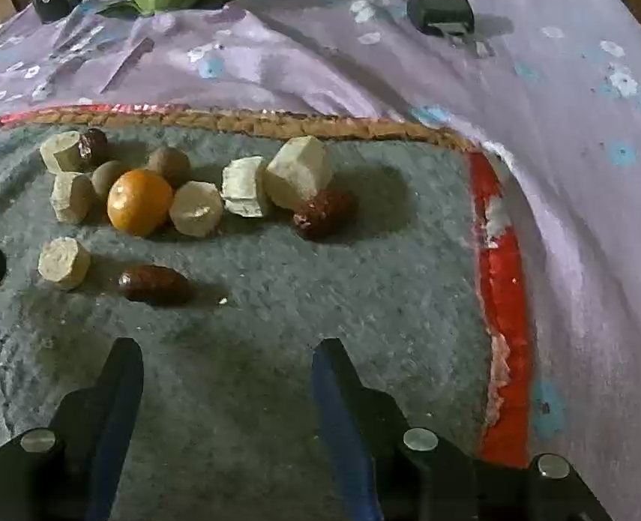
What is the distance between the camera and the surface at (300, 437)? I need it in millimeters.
155 millimeters.
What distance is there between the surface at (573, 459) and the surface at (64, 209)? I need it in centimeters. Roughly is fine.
26 centimeters.
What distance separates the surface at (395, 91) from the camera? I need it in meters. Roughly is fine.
0.29 meters.
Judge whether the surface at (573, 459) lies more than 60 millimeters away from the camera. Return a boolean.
True
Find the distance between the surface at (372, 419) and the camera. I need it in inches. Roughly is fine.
3 inches.
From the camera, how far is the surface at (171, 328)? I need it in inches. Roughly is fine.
7 inches.
